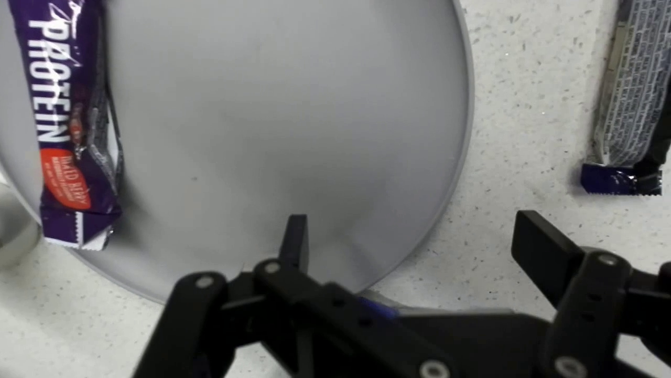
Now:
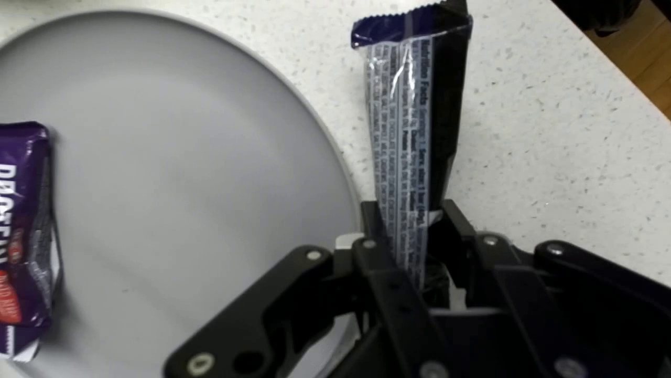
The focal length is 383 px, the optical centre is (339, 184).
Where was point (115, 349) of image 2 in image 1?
[183, 241]
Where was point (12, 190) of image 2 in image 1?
[68, 55]
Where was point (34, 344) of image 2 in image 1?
[104, 234]
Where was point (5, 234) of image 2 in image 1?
[65, 108]
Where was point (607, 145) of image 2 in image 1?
out of view
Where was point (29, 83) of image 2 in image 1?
out of view
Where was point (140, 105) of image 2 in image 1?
out of view
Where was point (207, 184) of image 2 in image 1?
[294, 57]
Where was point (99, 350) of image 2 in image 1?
[166, 242]
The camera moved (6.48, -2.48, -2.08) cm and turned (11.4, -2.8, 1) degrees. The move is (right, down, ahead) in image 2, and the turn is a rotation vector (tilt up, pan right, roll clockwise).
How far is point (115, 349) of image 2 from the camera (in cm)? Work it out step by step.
Match in image 1: (183, 241)
Lens distortion: small
Without the rotation = (183, 241) rotated by (-11.4, 2.8, -1) degrees = (199, 323)
Shift in x = 199 - 115 = 84 px
Pixels from centre = 199 - 339 = -140 px
Depth = (focal length × move right - pixels from centre × move ahead) / shift = (383 × 6.48 - (-140) × (-2.08)) / 84 = (2481.84 - 291.2) / 84 = 2190.64 / 84 = 26.1 cm
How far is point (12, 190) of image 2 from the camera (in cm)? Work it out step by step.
Match in image 1: (68, 55)
Lens distortion: small
Without the rotation = (68, 55) rotated by (-11.4, 2.8, -1) degrees = (104, 142)
Shift in x = 104 - 12 = 92 px
Pixels from centre = 104 - 339 = -235 px
Depth = (focal length × move right - pixels from centre × move ahead) / shift = (383 × 6.48 - (-235) × (-2.08)) / 92 = (2481.84 - 488.8) / 92 = 1993.04 / 92 = 21.7 cm
